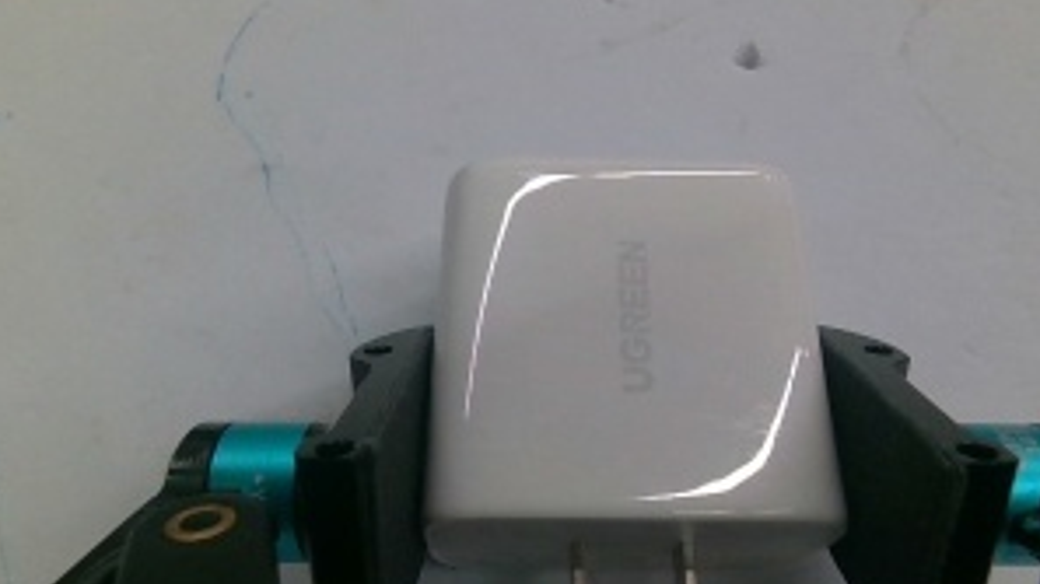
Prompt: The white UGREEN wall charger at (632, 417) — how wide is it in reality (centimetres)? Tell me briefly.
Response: About 4.5 centimetres, judging by the image.

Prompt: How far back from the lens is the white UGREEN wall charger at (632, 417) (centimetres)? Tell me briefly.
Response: Looks like 8.4 centimetres.

